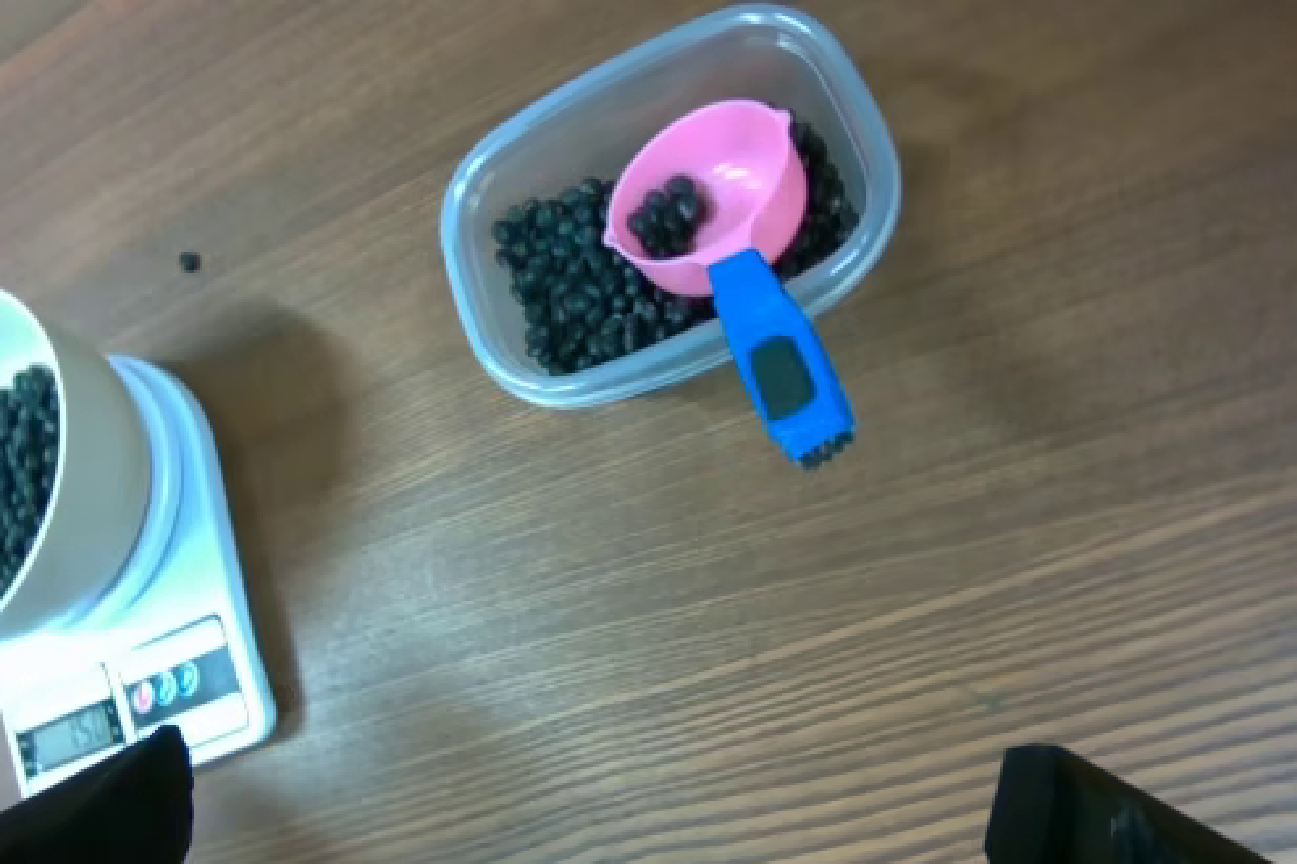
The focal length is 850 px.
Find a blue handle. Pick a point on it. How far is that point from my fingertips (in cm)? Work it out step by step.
Where the fingertips would meet: pixel (603, 783), depth ≈ 9.5 cm
Blue handle: pixel (781, 355), depth ≈ 25.6 cm
Forward = object depth - fingertip depth = 25.6 - 9.5 = 16.1 cm
Right of the fingertips ≈ 5.3 cm
Down from the fingertips ≈ -6.9 cm
Distance = sqrt(forward^2 + right^2 + down^2) = sqrt(16.1^2 + 5.3^2 + (-6.9)^2) = 18.3 cm
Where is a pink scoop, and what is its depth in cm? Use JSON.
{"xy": [728, 145], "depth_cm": 33.1}
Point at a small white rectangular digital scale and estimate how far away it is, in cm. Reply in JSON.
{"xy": [145, 665], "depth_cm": 40.6}
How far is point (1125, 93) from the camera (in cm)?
32.4
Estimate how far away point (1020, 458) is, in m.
0.316
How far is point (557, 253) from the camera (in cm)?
34.9
